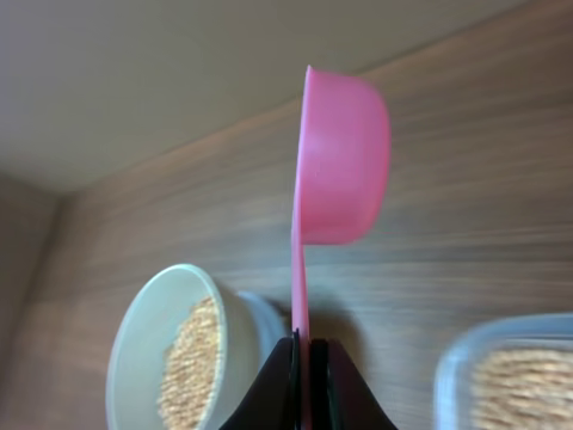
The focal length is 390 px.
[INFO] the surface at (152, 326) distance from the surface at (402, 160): 12.1 inches.
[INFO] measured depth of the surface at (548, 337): 7.5 inches.
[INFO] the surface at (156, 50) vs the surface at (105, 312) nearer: The surface at (156, 50).
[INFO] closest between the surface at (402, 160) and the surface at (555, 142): The surface at (555, 142).
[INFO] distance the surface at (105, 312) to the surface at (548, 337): 25.6 inches.
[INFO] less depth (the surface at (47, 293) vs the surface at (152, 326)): The surface at (152, 326).
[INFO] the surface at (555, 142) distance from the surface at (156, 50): 16.9 inches.
